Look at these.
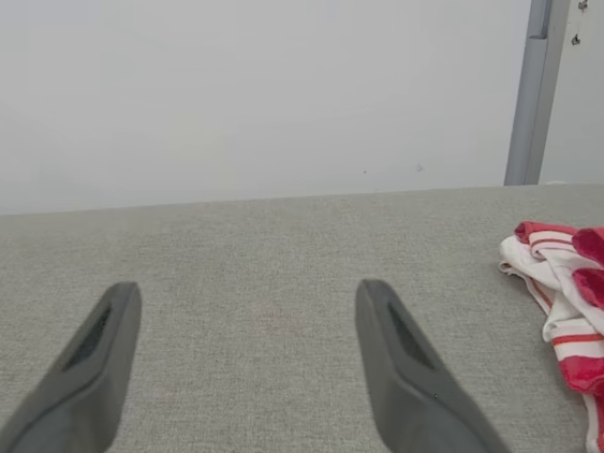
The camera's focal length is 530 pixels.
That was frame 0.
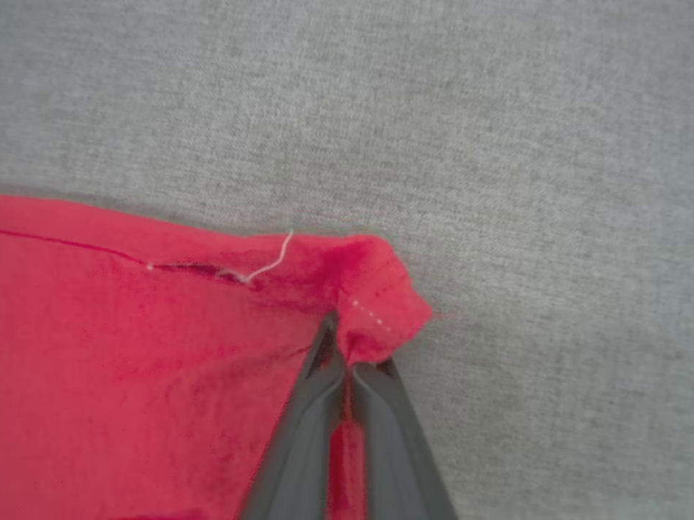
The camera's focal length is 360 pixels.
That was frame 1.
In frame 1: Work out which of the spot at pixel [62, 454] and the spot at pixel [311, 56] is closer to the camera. the spot at pixel [62, 454]
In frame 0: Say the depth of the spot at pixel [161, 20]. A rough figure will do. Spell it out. fifty-seven centimetres
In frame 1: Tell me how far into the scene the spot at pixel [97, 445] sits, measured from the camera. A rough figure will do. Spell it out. nine centimetres
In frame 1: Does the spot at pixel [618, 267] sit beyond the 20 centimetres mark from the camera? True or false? false
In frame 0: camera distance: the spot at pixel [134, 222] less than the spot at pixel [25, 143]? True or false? true
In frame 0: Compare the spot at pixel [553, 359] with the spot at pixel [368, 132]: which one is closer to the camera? the spot at pixel [553, 359]
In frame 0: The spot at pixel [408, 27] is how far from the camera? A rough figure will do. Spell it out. sixty centimetres
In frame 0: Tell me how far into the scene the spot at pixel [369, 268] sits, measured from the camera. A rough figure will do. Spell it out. thirty-six centimetres
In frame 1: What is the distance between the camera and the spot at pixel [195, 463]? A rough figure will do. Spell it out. nine centimetres
